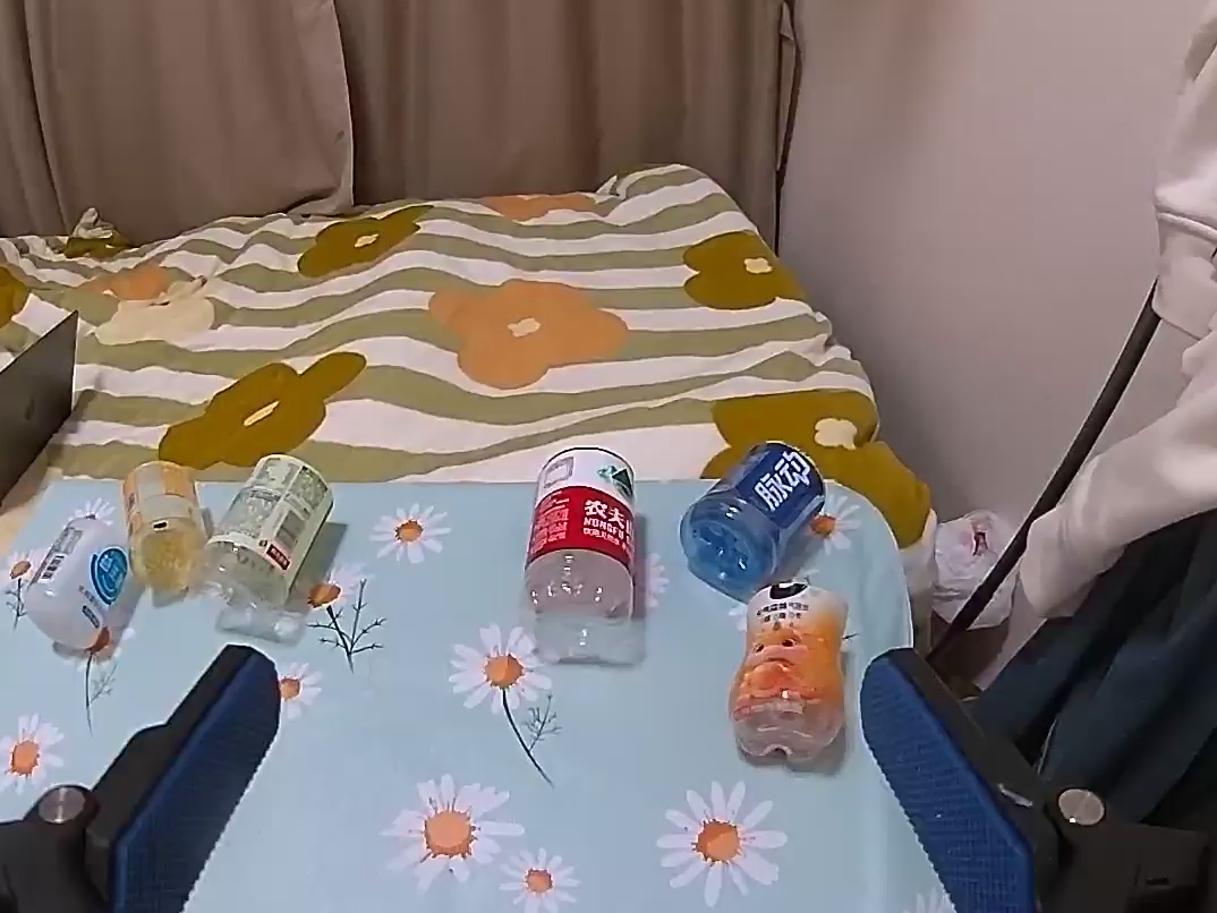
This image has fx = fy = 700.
**Question:** To separate the blue bottle seen at (741, 527) from the laptop seen at (24, 404) by inserting the gripper between them, on which side of the laptop seen at (24, 404) does it enter in the image, right or left?
a: right
b: left
**Answer:** a

**Question:** To find the white bottle seen at (74, 594) in a copy of this photo flipped top-to-bottom, should you look on the left or right?
a: left
b: right
**Answer:** a

**Question:** In the image, which direction should the white bottle seen at (74, 594) be nudged to increase its distance from the blue bottle seen at (741, 527), left or right?
a: left
b: right
**Answer:** a

**Question:** Turn the image upside down: which of the white bottle seen at (74, 594) or the laptop seen at (24, 404) would now appear lower?
a: the laptop
b: the white bottle
**Answer:** a

